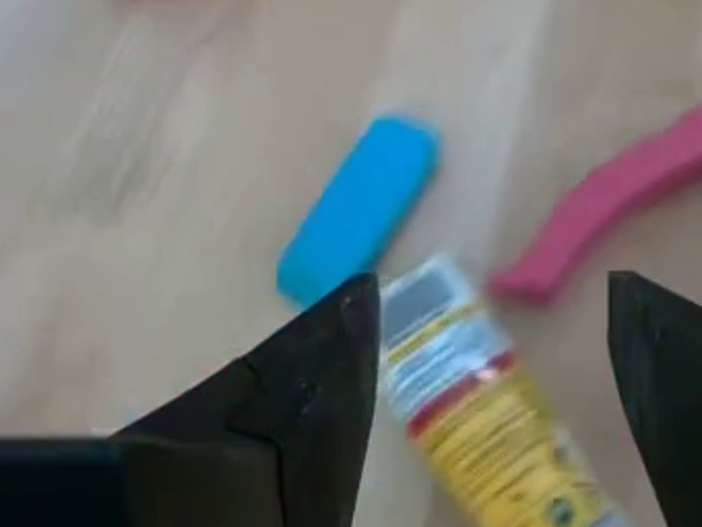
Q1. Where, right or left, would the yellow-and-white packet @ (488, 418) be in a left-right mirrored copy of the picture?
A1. left

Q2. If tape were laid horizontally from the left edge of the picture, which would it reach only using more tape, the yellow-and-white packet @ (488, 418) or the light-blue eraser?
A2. the yellow-and-white packet

